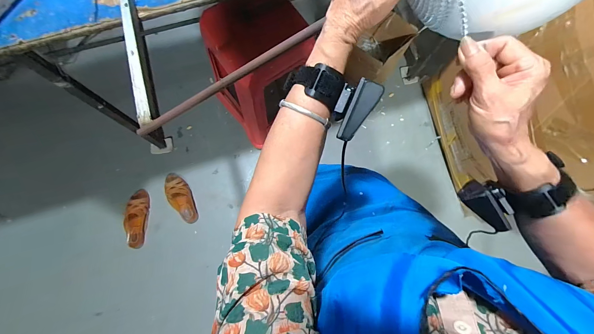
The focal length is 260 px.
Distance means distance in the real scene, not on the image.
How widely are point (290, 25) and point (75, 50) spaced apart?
3.499ft

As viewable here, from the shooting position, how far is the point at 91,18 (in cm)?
49.3

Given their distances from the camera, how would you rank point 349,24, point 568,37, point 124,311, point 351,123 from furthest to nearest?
point 124,311, point 568,37, point 351,123, point 349,24

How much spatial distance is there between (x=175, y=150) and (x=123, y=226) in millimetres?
372

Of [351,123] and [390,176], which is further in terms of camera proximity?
[390,176]

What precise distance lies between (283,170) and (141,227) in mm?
1044

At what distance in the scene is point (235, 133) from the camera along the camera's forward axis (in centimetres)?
123.5

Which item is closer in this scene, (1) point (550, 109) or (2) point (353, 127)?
(2) point (353, 127)

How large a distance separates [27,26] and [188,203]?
0.732 metres

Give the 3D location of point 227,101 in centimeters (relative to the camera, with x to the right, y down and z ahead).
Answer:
(-28.2, -26.6, 104.4)

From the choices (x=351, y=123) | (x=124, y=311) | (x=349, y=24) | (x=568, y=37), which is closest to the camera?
(x=349, y=24)

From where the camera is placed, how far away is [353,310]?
214mm

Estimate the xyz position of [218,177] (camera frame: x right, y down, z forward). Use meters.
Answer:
(-0.363, 0.049, 1.190)

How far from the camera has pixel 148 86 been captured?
1.424 feet

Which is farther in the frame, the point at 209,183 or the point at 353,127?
the point at 209,183

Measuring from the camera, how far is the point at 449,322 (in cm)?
21.0

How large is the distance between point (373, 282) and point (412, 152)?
3.453 ft

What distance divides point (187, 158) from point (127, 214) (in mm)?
319

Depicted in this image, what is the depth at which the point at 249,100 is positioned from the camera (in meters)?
0.830

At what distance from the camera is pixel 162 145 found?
1.157 meters

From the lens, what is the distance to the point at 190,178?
3.710 feet

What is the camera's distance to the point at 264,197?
0.832ft

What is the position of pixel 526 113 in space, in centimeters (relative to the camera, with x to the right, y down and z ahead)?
(21.5, -5.0, 24.0)
